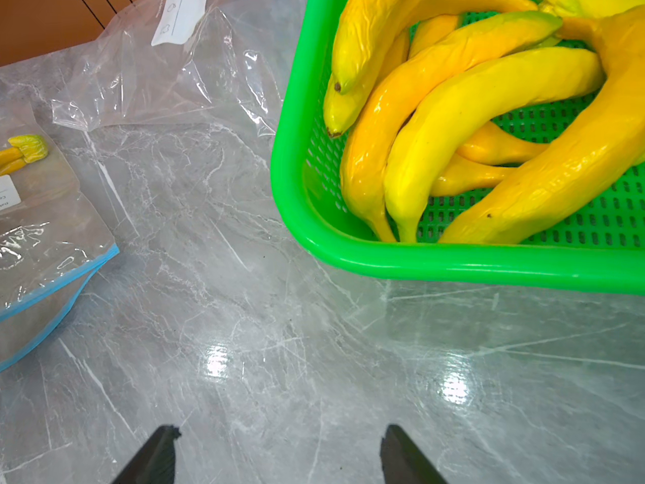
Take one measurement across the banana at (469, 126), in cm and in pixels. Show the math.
Physical span ≈ 14.2 cm
Opposite edges: (385, 198), (563, 48)
Span in the image = sqrt((563 - 385)^2 + (198 - 48)^2) = 233 px
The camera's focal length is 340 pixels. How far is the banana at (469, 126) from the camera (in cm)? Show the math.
Distance from the camera = focal length * physical span / span in the image = 340 * 14.2 / 233 = 20.7 cm
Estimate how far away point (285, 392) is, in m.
0.238
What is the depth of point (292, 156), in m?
0.195
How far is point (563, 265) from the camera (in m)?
0.130
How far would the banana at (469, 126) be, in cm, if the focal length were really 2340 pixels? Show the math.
Distance from the camera = focal length * physical span / span in the image = 2340 * 14.2 / 233 = 142.6 cm
